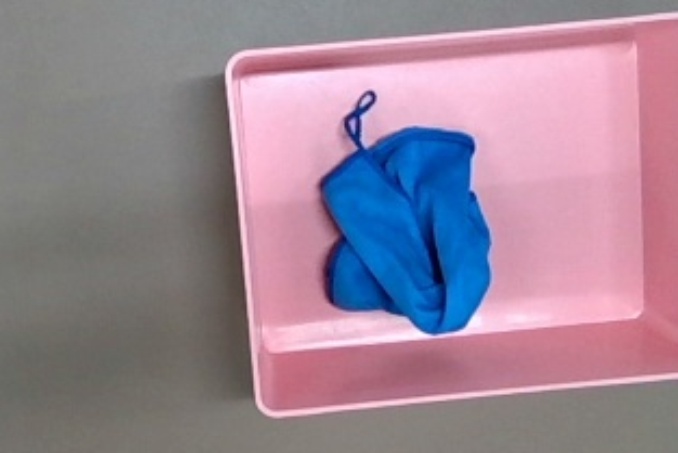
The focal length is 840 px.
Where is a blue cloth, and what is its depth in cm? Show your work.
Pixel: (410, 256)
Edge pixels: (330, 212), (479, 212)
Apparent size = 479 - 330 = 149 px
Physical size ≈ 10.9 cm
Distance = focal length * physical size / apparent size = 840 * 10.9 / 149 = 61.4 cm
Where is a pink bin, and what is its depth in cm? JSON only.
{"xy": [598, 118], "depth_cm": 62.4}
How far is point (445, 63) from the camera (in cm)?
61.9
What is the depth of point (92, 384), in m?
0.651
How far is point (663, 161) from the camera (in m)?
0.604
